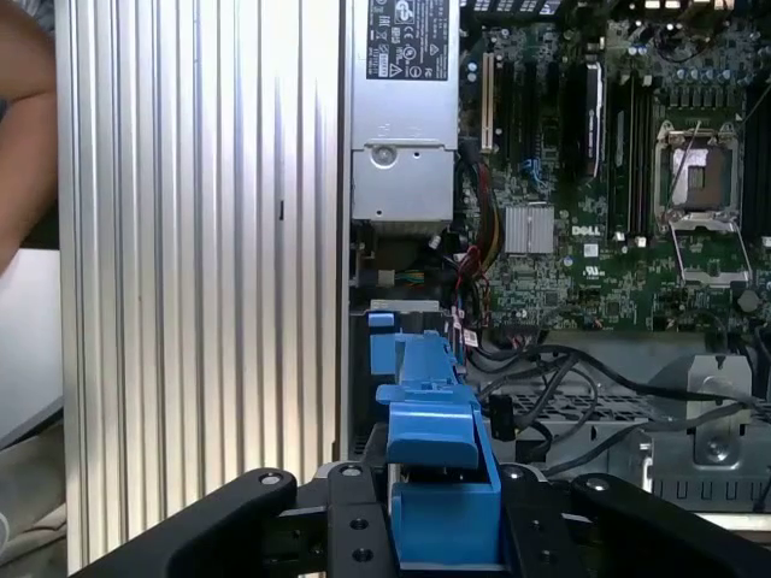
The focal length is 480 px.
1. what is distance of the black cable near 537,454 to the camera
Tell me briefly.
36.4 cm or so.
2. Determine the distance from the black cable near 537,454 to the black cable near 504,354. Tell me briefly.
Looks like 9.9 cm.
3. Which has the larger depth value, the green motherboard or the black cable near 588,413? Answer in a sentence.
The farther one is the green motherboard.
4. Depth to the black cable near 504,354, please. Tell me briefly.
Around 43.5 cm.
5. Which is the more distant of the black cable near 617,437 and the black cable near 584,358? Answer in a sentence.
It's the black cable near 584,358.
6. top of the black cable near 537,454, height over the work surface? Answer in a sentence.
Its top is 9.6 cm up.
